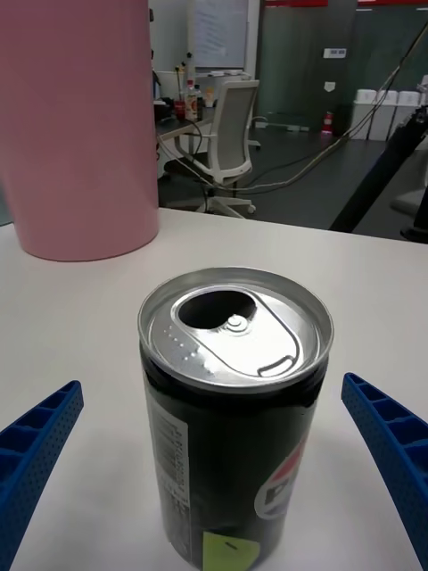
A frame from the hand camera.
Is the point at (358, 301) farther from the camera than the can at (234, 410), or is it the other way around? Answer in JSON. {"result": "point at (358, 301)"}
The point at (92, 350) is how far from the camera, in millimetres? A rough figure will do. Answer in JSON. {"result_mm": 233}
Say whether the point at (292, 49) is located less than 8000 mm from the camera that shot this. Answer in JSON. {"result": true}
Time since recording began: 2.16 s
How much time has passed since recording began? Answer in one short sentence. 2.16 seconds have passed since recording began.
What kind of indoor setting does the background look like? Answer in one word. Office
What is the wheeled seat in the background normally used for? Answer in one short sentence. It is used for sitting on, usually at a desk.
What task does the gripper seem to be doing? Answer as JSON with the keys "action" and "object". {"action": "grasp", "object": "can"}
